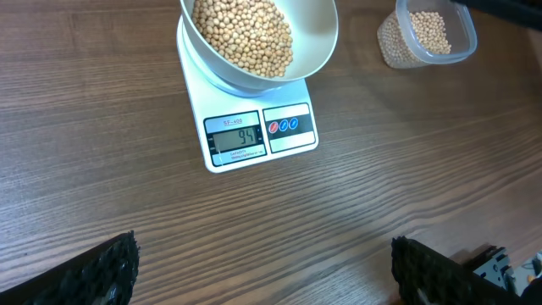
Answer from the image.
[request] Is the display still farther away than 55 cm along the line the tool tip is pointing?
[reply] no
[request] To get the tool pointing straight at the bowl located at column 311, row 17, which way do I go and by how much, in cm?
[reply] right: 4.6 cm, up: 7.4 cm
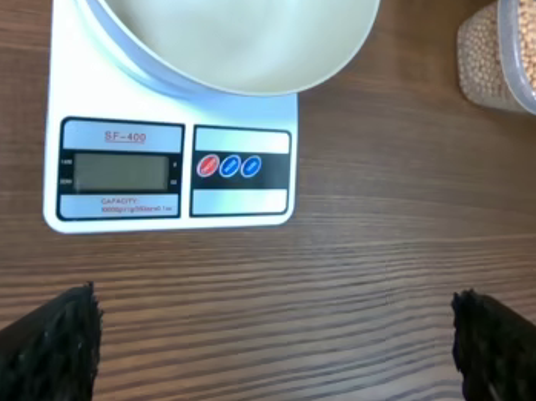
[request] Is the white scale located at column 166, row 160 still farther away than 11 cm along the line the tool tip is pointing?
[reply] yes
